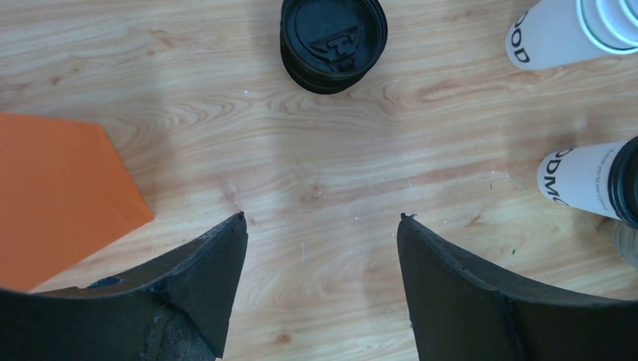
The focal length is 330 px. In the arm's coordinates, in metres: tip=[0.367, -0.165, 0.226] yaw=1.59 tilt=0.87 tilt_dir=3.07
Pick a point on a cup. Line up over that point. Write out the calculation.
Cup: at (587, 174)
Spot straight below the gripper: (302, 193)
Error right in the image ≈ 0.277 m
Error up in the image ≈ 0.024 m
Image right, in the arm's axes = (cos(yaw), sin(yaw)) = (cos(1.59), sin(1.59)) = (-0.019, 1.000)
Image up, in the arm's axes = (-sin(yaw), cos(yaw)) = (-1.000, -0.019)
Move = error right * image right + error up * image up = 0.277 * (-0.019, 1.000) + 0.024 * (-1.000, -0.019) = (-0.029, 0.277) m
Goal = tip + move = (0.367, -0.165) + (-0.029, 0.277) = (0.338, 0.112) m
Distance to move = sqrt((-0.029)^2 + 0.277^2) = 0.279 m
Already lined up (within 0.02 m)? 0.279 >= 0.02, so no
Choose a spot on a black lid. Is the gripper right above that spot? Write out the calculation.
Black lid: at (333, 37)
Spot straight below the gripper: (302, 193)
Error right in the image ≈ 0.024 m
Error up in the image ≈ 0.142 m
Image right, in the arm's axes = (cos(yaw), sin(yaw)) = (cos(1.59), sin(1.59)) = (-0.019, 1.000)
Image up, in the arm's axes = (-sin(yaw), cos(yaw)) = (-1.000, -0.019)
Move = error right * image right + error up * image up = 0.024 * (-0.019, 1.000) + 0.142 * (-1.000, -0.019) = (-0.142, 0.021) m
Goal = tip + move = (0.367, -0.165) + (-0.142, 0.021) = (0.225, -0.144) m
Distance to move = sqrt((-0.142)^2 + 0.021^2) = 0.144 m
Lined up (within 0.02 m)? 0.144 >= 0.02, so no
